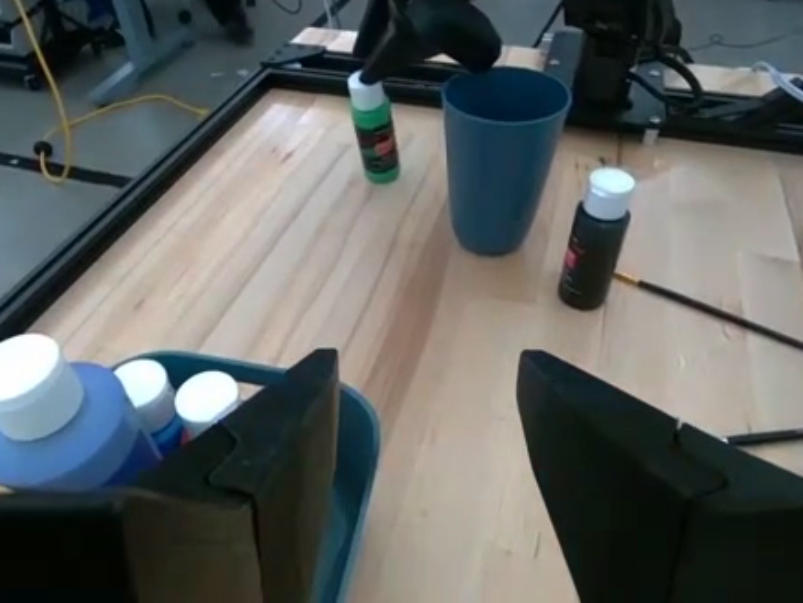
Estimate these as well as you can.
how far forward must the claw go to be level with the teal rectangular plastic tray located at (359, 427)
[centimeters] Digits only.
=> 13.9
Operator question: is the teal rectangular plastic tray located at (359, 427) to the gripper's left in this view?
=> yes
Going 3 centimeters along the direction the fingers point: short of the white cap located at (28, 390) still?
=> yes
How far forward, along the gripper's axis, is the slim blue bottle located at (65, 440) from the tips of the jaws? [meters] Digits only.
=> 0.065
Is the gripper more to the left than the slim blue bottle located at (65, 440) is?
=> no
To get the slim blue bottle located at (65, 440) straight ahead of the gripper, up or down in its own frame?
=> down
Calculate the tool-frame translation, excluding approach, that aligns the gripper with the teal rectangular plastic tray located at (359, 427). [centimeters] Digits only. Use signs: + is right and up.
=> -1.9, -10.4
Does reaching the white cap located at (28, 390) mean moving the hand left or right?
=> left
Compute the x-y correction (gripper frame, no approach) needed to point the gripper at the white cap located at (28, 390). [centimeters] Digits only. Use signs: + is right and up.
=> -11.5, -3.7
